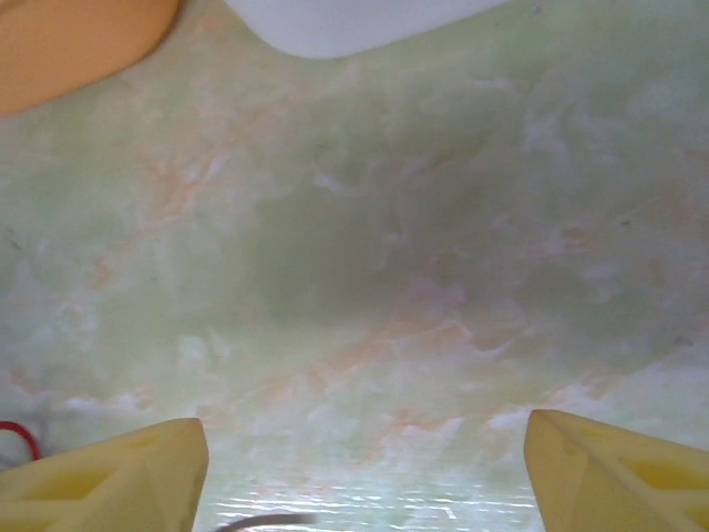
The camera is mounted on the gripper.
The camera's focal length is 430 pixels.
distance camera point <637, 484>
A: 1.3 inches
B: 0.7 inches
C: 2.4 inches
C: 2.4 inches
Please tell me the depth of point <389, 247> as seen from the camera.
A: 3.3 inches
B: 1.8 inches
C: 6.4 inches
C: 6.4 inches
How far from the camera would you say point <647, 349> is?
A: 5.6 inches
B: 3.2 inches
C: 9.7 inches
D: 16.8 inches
A: 5.6 inches
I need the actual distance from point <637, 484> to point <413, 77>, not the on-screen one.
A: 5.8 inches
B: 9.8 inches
A: 5.8 inches
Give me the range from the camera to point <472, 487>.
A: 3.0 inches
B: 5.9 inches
B: 5.9 inches
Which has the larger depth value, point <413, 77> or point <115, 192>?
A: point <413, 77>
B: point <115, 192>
B: point <115, 192>
